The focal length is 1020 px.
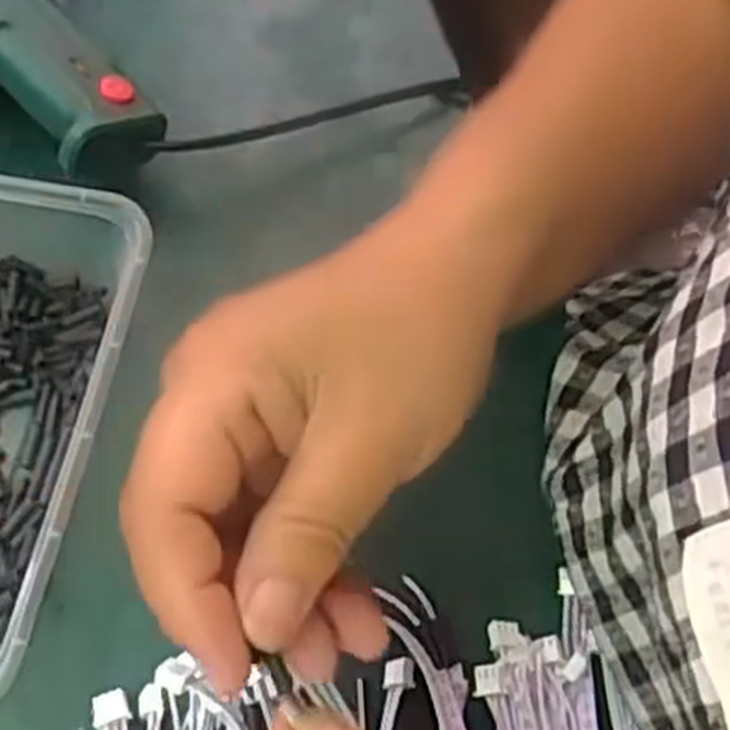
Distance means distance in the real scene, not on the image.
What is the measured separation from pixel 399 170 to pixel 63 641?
8.36 inches

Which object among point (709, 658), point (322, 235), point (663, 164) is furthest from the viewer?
point (322, 235)

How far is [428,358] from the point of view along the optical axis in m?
0.238

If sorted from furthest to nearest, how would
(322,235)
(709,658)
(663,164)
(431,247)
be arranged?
(322,235) > (663,164) > (431,247) > (709,658)

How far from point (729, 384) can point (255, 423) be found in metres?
0.102

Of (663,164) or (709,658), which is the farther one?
(663,164)

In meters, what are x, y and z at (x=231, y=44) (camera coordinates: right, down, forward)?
(-0.054, -0.130, 0.404)

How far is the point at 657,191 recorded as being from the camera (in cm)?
32.0

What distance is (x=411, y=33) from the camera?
1.357 ft

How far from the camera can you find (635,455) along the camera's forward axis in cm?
25.5

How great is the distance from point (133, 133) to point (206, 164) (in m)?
0.030

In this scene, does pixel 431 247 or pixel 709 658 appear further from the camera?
pixel 431 247

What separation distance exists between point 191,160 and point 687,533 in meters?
0.219

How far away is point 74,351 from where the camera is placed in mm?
343

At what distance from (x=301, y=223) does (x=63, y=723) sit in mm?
195

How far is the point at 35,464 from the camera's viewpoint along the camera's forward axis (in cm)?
33.0

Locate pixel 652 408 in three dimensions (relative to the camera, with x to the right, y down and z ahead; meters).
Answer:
(0.068, 0.010, 0.247)

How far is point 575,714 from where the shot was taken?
29.8 centimetres

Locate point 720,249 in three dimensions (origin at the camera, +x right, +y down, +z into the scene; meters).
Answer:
(0.084, -0.028, 0.246)

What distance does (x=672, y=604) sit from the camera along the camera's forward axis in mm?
237

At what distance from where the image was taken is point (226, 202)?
0.377 metres

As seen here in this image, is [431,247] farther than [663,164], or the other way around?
[663,164]

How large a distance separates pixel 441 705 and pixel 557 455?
0.273 feet
